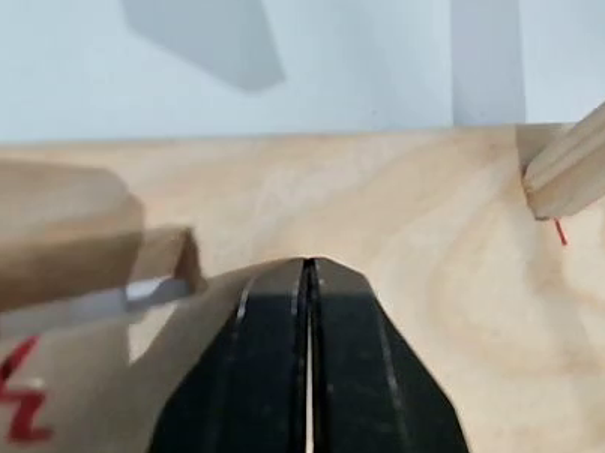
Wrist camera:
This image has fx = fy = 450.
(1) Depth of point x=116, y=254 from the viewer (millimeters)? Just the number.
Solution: 92
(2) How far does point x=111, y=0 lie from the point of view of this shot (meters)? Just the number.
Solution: 0.123
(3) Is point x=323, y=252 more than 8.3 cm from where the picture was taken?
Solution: Yes.
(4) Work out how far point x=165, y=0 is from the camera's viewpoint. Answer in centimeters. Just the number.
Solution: 13.1
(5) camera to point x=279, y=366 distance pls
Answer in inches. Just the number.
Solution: 2.6
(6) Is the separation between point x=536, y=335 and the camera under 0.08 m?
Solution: No.
